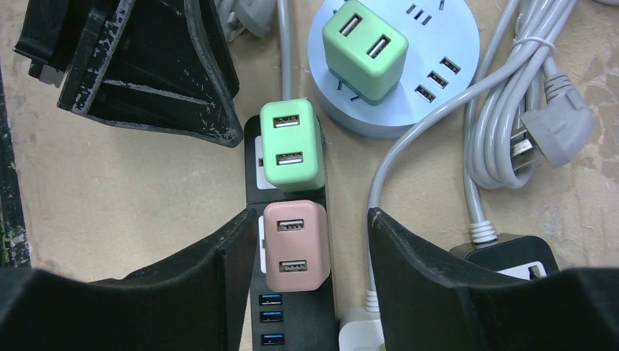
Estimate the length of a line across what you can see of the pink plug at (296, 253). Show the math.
Physical span ~ 3.9 cm
Endpoints: (293, 201), (299, 291)
Span in the image = sqrt((299 - 293)**2 + (291 - 201)**2) = 90 px
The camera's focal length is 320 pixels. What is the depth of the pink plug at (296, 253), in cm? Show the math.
Distance from the camera = focal length * physical span / span in the image = 320 * 3.9 / 90 = 13.9 cm
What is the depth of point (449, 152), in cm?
21.5
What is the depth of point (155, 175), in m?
0.234
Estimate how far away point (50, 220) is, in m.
0.237
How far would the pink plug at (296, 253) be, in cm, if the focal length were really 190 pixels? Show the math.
Distance from the camera = focal length * physical span / span in the image = 190 * 3.9 / 90 = 8.2 cm
